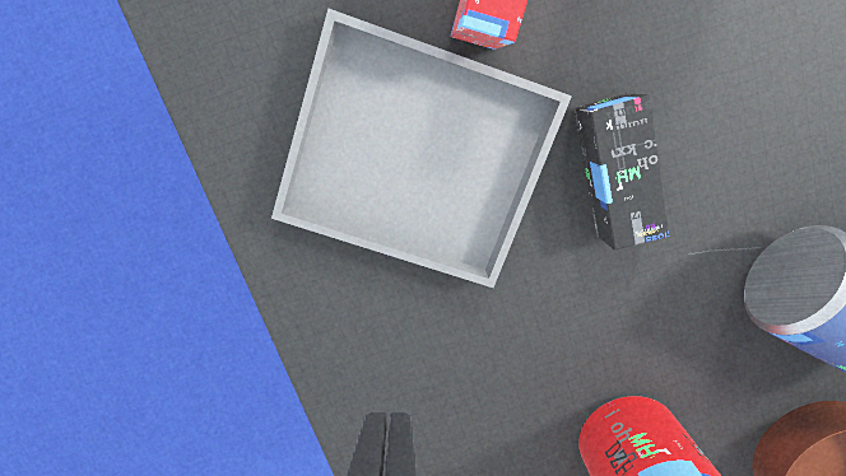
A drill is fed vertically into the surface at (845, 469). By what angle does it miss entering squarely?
Around 0°.

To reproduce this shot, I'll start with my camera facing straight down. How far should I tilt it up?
Around 17°.

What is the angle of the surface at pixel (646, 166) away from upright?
Around 90°.

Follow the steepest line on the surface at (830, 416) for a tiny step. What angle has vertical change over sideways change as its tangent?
Around 90°.

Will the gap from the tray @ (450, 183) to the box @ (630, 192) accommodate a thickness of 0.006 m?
Yes.

